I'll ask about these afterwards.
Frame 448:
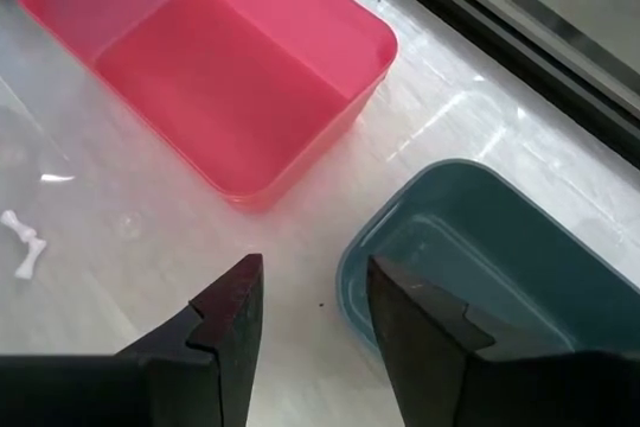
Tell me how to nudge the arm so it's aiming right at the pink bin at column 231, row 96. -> Go 2.0 inches left and 1.4 inches up.
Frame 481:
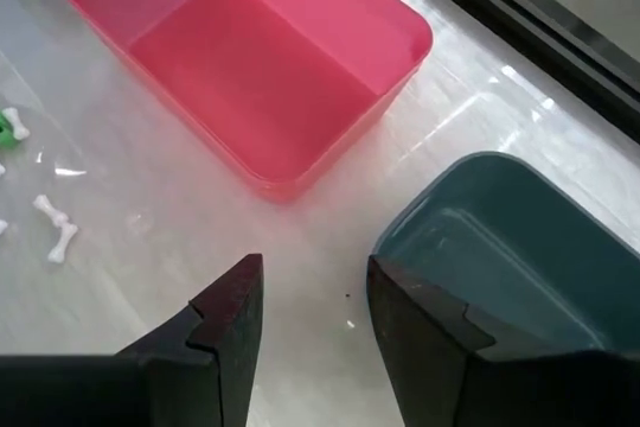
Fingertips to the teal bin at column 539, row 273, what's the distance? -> 7.0 inches away.
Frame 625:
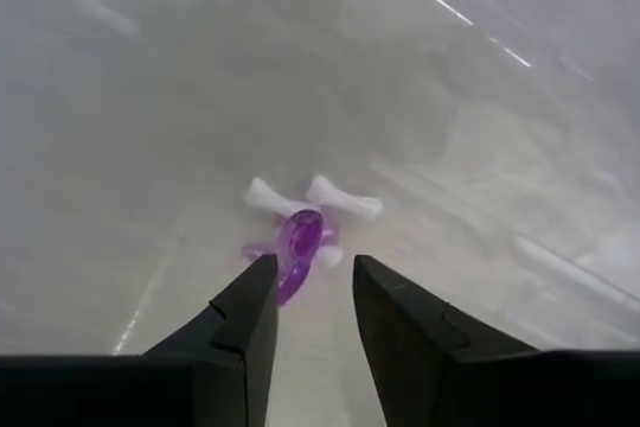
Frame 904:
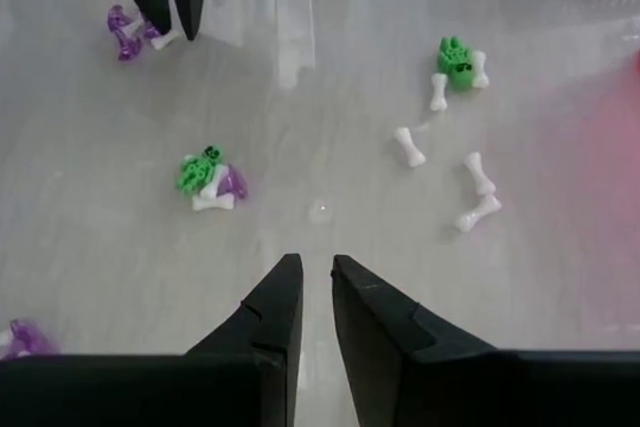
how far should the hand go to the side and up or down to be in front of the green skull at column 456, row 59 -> Needs 3.4 inches right and 2.4 inches up to point at the green skull at column 456, row 59.
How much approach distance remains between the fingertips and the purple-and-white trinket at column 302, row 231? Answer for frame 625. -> That'd be 0.9 inches.
